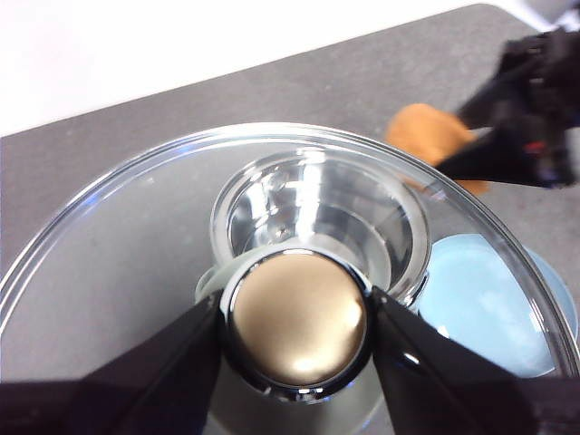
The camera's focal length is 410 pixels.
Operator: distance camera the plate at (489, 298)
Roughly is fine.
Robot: roughly 541 mm
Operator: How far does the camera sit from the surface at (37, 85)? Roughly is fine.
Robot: roughly 682 mm
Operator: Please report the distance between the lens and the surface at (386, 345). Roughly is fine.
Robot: roughly 113 mm
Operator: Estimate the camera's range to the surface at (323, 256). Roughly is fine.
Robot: roughly 118 mm
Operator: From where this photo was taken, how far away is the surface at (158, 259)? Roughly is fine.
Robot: roughly 568 mm
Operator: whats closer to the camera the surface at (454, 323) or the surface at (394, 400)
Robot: the surface at (394, 400)
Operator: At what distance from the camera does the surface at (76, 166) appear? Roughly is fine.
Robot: roughly 677 mm
